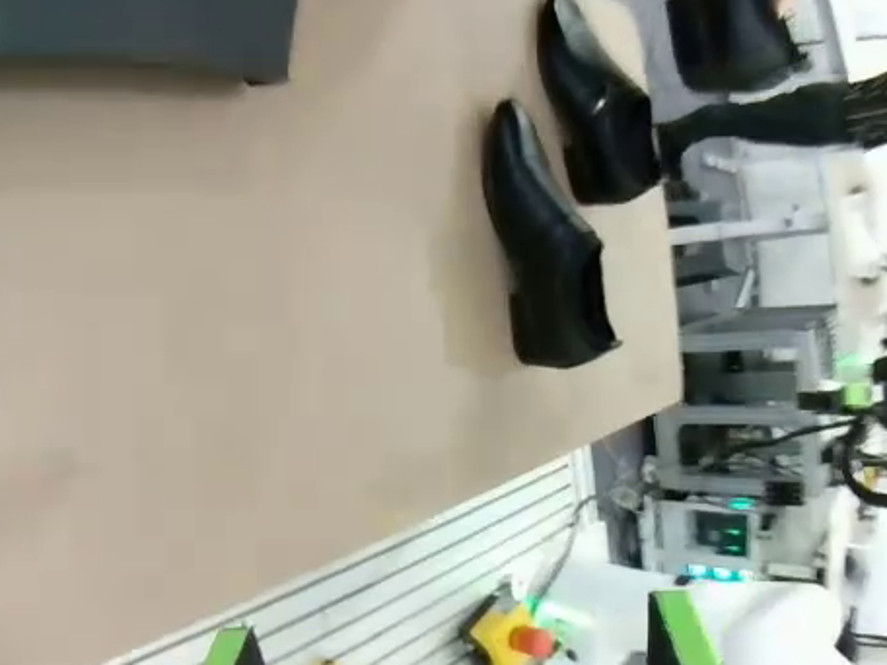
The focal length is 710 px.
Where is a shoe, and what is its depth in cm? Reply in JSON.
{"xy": [557, 308], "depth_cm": 65.6}
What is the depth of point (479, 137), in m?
0.662
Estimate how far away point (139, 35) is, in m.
0.338
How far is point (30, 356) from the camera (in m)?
0.371
